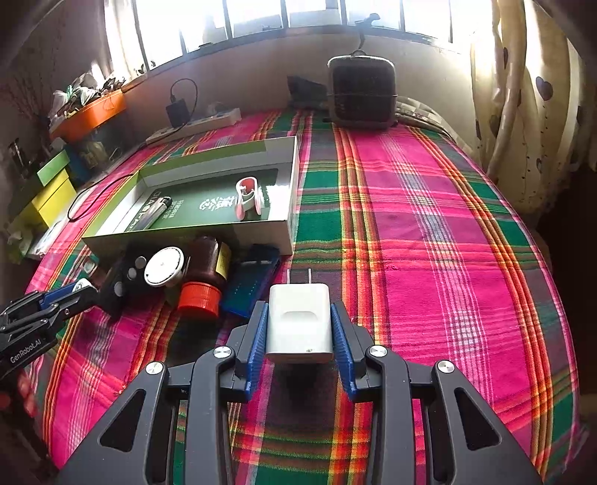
**Question:** Please state whether the box located at [186, 238] is down or up from the heater in the image frame.
**Answer:** down

**Question:** left or right: which way must the red-capped brown bottle shift to be centred horizontally in the frame?
**Answer:** right

**Question:** In relation to the red-capped brown bottle, is the heater right or left in the image?
**Answer:** right

